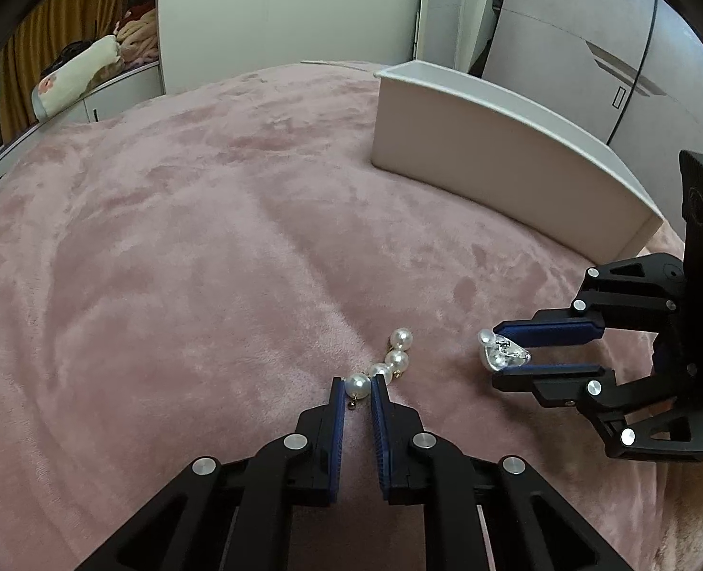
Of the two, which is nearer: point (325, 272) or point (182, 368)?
point (182, 368)

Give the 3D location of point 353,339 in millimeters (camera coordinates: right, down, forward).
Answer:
(1, 27, 143)

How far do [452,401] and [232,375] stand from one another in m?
0.10

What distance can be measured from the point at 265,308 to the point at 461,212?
0.18 meters

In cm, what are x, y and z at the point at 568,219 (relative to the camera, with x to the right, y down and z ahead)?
(20.3, -6.7, 21.6)

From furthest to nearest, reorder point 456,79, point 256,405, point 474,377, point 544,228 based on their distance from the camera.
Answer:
point 456,79 > point 544,228 > point 474,377 > point 256,405

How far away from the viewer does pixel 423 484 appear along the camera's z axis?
0.06 m

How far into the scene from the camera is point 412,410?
0.304 feet

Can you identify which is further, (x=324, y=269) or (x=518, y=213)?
(x=518, y=213)

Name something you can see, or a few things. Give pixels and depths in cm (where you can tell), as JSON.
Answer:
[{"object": "white pearl strand", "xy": [388, 361]}, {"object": "white box", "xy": [502, 169], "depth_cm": 21.6}, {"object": "pink plush blanket", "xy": [182, 250], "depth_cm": 15.0}]

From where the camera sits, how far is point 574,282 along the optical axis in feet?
0.67

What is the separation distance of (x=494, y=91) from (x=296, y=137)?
0.25m

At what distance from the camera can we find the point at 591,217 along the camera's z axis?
0.653ft

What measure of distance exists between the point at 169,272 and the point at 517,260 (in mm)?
239

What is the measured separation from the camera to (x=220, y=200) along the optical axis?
0.19 m

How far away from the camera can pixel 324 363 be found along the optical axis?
129mm

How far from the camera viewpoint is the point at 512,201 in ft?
0.78

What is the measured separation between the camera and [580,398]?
3.55 inches
